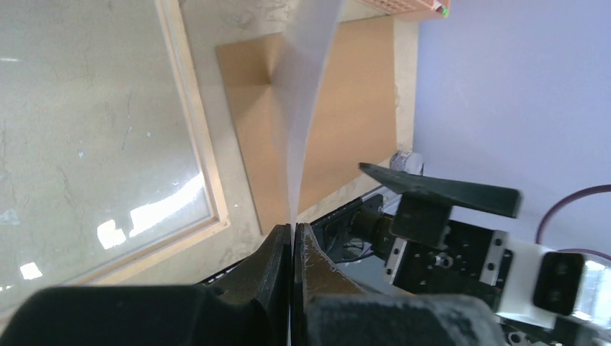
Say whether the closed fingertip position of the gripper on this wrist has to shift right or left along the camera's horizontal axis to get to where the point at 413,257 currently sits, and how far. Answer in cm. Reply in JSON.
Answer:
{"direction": "right", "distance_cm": 10.2}

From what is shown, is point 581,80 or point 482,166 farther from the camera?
point 482,166

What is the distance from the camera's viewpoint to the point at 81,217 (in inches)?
13.30

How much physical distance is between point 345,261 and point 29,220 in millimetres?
559

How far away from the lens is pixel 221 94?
1.374 ft

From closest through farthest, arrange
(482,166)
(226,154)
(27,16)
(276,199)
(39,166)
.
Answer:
(27,16) < (39,166) < (226,154) < (276,199) < (482,166)

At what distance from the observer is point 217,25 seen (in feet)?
1.290

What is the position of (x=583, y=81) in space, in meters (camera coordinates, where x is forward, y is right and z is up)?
(0.561, 0.500, 0.174)

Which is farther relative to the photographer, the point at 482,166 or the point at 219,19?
the point at 482,166

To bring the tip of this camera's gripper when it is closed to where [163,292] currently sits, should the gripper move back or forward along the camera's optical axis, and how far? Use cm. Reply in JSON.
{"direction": "back", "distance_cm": 11.5}

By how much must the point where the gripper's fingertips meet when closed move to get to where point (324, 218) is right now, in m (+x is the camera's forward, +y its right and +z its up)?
(0.483, 0.037, -0.060)

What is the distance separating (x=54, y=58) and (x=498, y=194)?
0.415 m

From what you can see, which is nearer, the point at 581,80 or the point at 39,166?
the point at 39,166

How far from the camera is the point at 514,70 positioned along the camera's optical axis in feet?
2.071

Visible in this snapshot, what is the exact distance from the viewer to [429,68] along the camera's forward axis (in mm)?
757

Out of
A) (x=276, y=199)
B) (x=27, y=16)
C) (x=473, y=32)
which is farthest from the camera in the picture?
(x=473, y=32)

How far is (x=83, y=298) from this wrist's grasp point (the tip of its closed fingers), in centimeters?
11.8

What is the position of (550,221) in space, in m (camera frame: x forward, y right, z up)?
(0.664, 0.521, -0.099)

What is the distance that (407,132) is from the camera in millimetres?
786

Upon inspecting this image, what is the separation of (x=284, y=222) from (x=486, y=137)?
0.509m

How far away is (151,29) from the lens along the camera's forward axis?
1.126 feet

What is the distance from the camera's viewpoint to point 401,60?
0.694m

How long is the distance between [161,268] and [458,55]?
0.730 metres

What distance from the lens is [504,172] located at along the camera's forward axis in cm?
70.5

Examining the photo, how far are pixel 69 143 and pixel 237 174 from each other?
206 millimetres

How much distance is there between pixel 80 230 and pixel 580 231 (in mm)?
863

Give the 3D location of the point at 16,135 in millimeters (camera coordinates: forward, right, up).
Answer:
(288, -276, 38)
